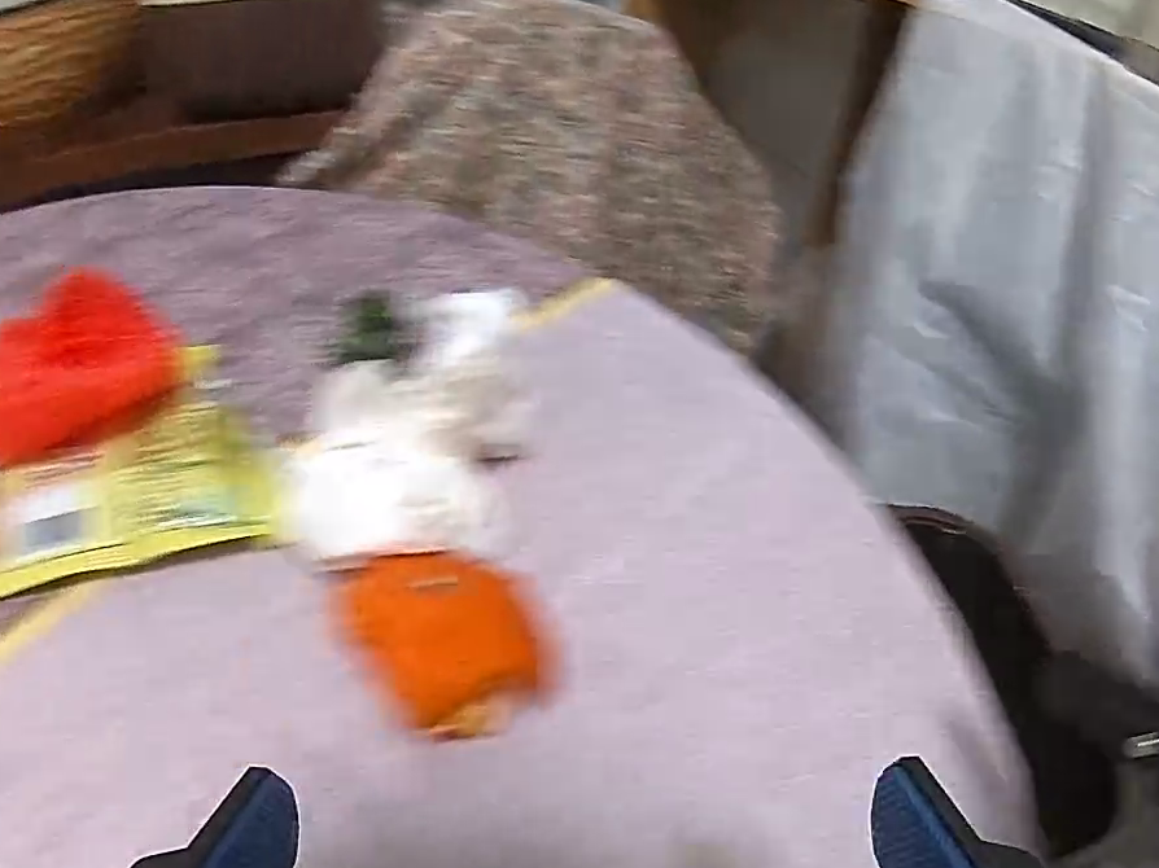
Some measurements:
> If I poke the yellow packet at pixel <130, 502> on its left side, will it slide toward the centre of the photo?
yes
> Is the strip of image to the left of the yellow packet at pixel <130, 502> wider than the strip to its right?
no
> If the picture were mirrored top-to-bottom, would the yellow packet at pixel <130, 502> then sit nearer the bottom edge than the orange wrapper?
yes
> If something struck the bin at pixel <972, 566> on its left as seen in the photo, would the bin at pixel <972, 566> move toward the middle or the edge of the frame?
the edge
